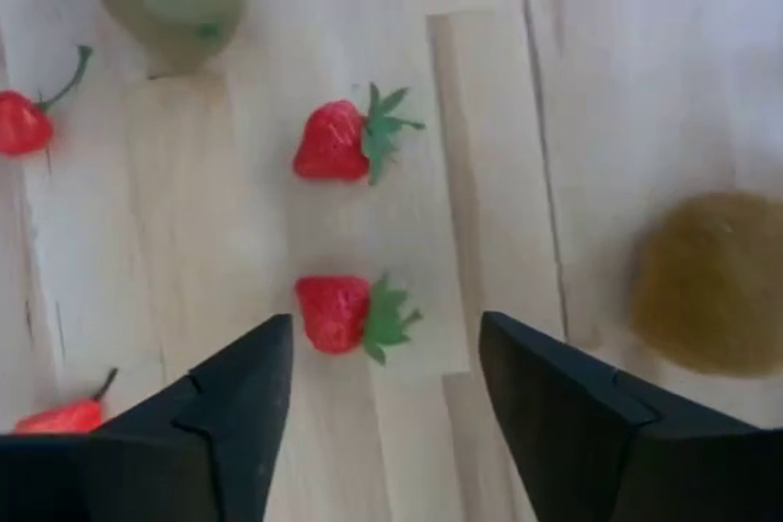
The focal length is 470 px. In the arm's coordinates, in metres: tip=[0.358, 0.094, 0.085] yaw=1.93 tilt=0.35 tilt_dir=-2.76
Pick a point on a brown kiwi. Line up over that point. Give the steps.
Brown kiwi: at (727, 282)
Where the gripper would land: (382, 304)
Offset right in the image: about 0.121 m
Offset up in the image: about 0.009 m
Image right, in the arm's axes = (cos(yaw), sin(yaw)) = (cos(1.93), sin(1.93)) = (-0.352, 0.936)
Image up, in the arm's axes = (-sin(yaw), cos(yaw)) = (-0.936, -0.352)
Move = offset right * image right + offset up * image up = 0.121 * (-0.352, 0.936) + 0.009 * (-0.936, -0.352) = (-0.051, 0.110) m
New position = tip + move = (0.358, 0.094) + (-0.051, 0.110) = (0.307, 0.204) m
Length of the move = sqrt((-0.051)^2 + 0.110^2) = 0.121 m
Lined up already (within 0.02 m)? 0.121 >= 0.02, so no
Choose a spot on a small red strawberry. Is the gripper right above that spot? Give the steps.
Small red strawberry: at (347, 147)
Where the gripper would land: (382, 304)
Offset right in the image: about -0.013 m
Offset up in the image: about 0.058 m
Image right, in the arm's axes = (cos(yaw), sin(yaw)) = (cos(1.93), sin(1.93)) = (-0.352, 0.936)
Image up, in the arm's axes = (-sin(yaw), cos(yaw)) = (-0.936, -0.352)
Move = offset right * image right + offset up * image up = -0.013 * (-0.352, 0.936) + 0.058 * (-0.936, -0.352) = (-0.050, -0.033) m
New position = tip + move = (0.358, 0.094) + (-0.050, -0.033) = (0.308, 0.061) m
Length of the move = sqrt((-0.050)^2 + (-0.033)^2) = 0.060 m
Lined up (within 0.02 m)? 0.060 >= 0.02, so no
